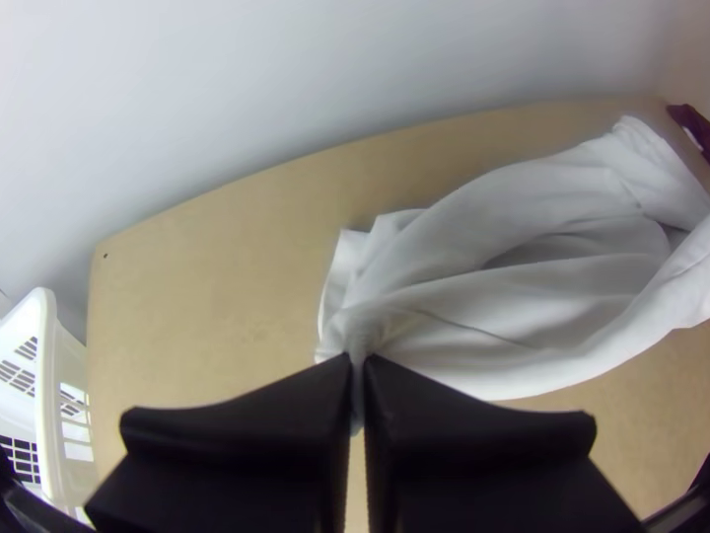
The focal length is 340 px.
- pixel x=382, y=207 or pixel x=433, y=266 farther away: Pixel x=382, y=207.
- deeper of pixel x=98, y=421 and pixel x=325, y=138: Pixel x=325, y=138.
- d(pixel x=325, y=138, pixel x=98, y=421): 18 in.
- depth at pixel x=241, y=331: 10 in.
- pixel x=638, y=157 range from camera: 12 in.
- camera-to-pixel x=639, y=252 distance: 10 in.
